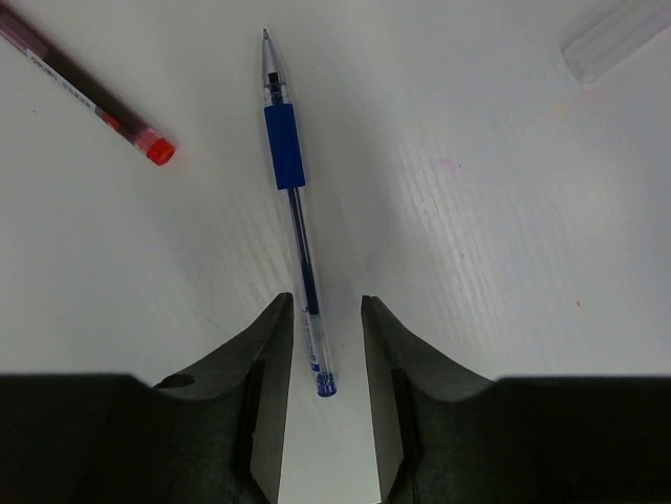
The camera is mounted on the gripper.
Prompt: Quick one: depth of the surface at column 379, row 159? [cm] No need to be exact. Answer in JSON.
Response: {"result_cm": 15}

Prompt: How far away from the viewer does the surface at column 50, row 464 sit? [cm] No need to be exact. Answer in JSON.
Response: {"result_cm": 3}

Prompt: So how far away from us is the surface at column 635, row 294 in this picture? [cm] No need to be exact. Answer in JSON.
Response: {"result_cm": 16}

